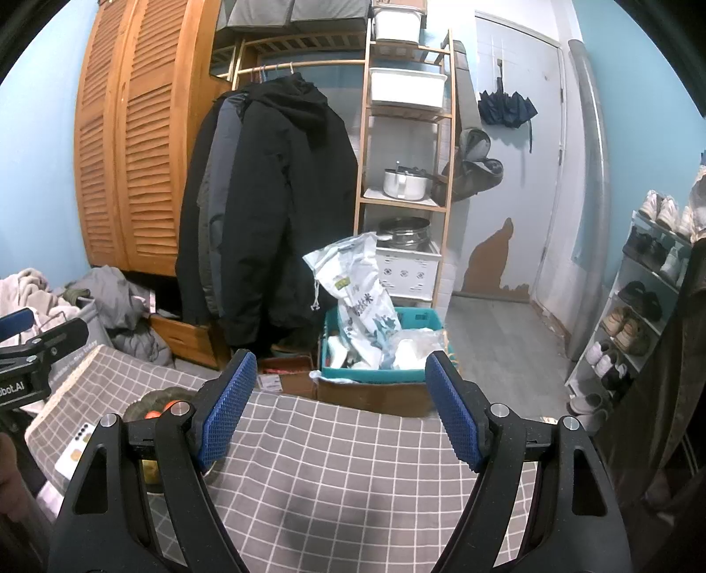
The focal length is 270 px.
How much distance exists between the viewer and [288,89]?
24.23 inches

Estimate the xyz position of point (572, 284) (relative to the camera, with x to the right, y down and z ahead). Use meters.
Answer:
(1.471, -0.006, 1.277)

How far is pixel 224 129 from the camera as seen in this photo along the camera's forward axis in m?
0.606

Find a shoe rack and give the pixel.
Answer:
(640,309)

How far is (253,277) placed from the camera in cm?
68.3

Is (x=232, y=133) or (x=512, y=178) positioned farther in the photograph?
(x=512, y=178)

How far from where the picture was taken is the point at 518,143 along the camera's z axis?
1.247 m

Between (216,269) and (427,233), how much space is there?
2.342ft

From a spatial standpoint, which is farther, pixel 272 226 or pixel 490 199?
pixel 490 199

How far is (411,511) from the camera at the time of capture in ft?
1.030

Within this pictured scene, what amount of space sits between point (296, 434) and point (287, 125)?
728 millimetres

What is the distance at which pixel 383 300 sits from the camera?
0.799 m

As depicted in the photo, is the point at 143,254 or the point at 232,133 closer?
the point at 232,133

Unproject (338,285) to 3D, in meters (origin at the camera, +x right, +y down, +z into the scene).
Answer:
(-0.008, 0.000, 0.659)

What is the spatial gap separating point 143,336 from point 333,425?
89.9 cm

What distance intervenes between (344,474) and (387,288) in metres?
0.614

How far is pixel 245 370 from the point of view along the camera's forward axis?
0.324 ft

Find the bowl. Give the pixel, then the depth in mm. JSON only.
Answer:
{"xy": [143, 403], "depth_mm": 408}

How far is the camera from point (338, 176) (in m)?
0.850
